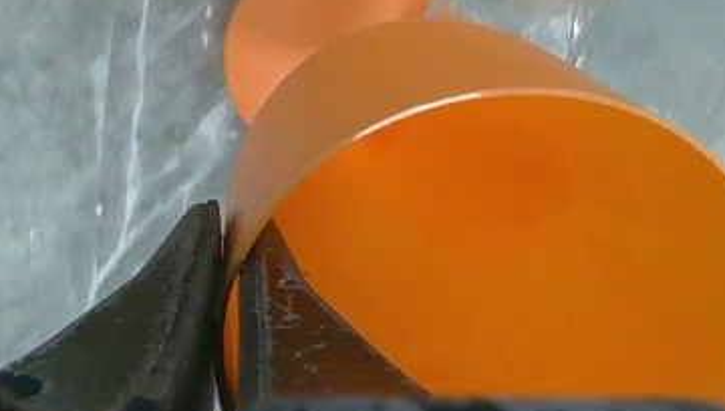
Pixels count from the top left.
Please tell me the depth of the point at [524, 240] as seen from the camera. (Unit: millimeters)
Depth: 189 mm.
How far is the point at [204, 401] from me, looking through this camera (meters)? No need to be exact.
About 0.10 m from the camera.
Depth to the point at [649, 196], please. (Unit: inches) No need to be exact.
Roughly 7 in.
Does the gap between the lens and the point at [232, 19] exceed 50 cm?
No
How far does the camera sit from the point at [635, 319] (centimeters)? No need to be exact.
That's 17 cm.
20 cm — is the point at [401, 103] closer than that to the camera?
Yes
